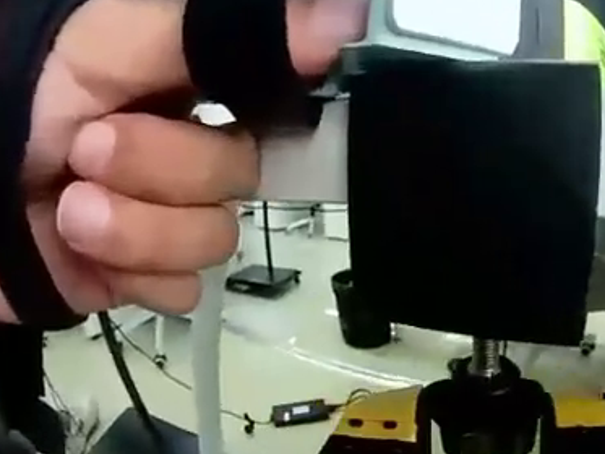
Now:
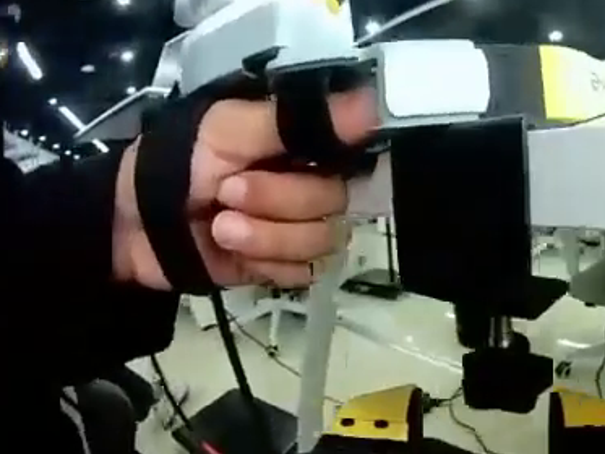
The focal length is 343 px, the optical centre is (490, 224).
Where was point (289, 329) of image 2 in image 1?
[174, 336]
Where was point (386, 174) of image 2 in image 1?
[337, 135]
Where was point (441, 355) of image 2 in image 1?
[330, 358]
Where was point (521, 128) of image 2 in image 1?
[598, 74]
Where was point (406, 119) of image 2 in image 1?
[410, 38]
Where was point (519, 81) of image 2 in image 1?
[543, 29]
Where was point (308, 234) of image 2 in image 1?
[201, 228]
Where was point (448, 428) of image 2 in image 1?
hidden
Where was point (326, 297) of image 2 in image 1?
[211, 302]
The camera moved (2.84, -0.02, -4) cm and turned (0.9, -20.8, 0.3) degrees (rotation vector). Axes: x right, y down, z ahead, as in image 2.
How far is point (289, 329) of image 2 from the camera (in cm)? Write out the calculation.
Match in image 1: (174, 336)
Lens distortion: too large to triangulate
Depth by eye ≈ 146.9 cm
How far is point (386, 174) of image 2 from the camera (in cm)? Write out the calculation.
Match in image 1: (337, 135)
Lens distortion: too large to triangulate
Depth by eye ≈ 11.7 cm
